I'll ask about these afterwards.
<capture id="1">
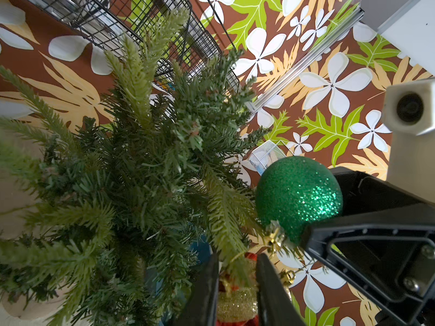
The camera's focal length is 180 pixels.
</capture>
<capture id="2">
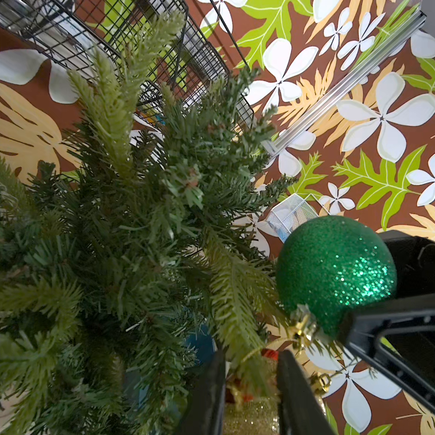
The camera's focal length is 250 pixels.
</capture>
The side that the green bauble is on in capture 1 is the right.
